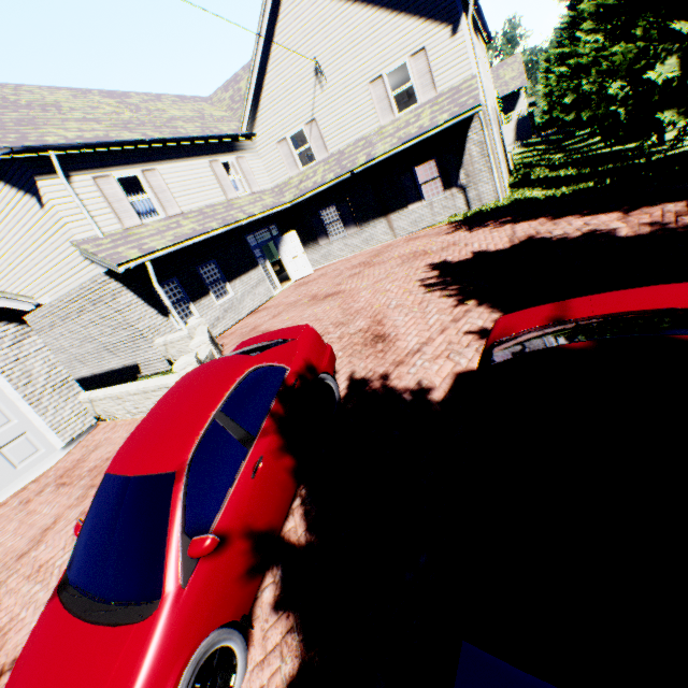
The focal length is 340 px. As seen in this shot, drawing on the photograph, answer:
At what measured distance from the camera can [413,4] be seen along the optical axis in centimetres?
1195

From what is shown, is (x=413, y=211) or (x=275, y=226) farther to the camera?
(x=275, y=226)

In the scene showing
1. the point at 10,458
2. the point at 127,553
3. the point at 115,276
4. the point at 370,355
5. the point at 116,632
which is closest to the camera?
the point at 116,632

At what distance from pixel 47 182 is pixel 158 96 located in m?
12.6

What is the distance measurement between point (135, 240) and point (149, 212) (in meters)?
2.29

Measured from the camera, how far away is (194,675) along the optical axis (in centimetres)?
260

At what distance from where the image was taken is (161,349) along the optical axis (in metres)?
11.2

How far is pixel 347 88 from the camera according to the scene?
46.0 feet

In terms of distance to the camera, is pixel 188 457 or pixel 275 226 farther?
pixel 275 226

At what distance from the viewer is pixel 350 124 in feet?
48.0

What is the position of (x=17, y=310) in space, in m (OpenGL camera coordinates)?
(-8.03, 0.83, -8.47)

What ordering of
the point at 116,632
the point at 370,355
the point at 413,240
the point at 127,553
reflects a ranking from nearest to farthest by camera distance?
the point at 116,632 → the point at 127,553 → the point at 370,355 → the point at 413,240

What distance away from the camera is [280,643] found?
3033mm

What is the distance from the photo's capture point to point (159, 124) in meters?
13.8

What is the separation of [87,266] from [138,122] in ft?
22.7

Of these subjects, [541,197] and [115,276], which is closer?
[115,276]

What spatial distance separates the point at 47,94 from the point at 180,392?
16.9 meters

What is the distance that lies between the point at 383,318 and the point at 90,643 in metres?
5.78

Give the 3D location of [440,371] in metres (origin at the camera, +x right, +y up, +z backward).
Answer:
(1.37, -0.39, -4.90)

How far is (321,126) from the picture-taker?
15133 mm

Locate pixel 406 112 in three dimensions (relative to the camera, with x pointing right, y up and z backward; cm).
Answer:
(249, 916, -1360)

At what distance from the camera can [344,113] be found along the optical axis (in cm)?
1452

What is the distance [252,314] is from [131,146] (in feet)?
22.7
